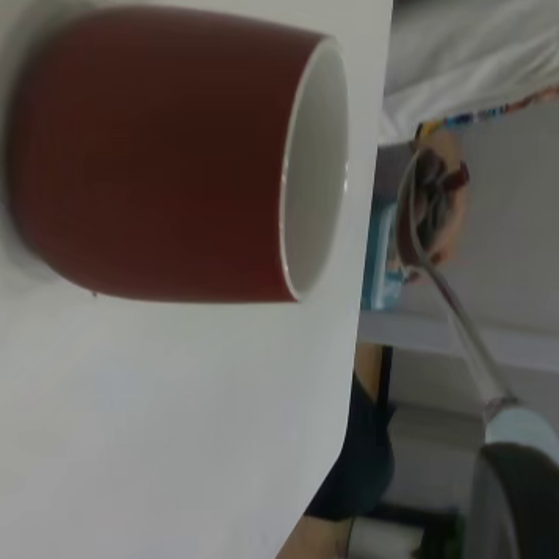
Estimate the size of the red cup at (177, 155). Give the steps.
True size ≈ 11.1 cm
Opposite edges: (7, 155), (346, 155)
Size in pixels = 346 − 7 = 339 px
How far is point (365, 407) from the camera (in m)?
1.103
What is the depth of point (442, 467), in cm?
521.0
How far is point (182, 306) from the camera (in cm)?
44.3
